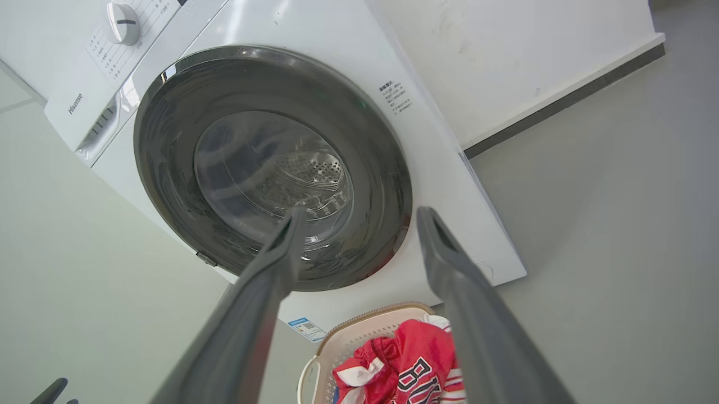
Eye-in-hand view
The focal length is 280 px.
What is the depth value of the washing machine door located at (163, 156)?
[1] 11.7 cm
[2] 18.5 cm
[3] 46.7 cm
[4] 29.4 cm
3

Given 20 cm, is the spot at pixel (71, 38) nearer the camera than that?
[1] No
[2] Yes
1

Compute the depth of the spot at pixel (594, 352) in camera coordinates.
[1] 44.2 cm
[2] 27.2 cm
1

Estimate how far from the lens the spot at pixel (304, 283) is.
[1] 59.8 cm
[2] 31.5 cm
1

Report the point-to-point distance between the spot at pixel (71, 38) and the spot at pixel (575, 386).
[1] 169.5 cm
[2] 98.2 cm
2

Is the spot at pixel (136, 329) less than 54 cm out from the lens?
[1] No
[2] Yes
1

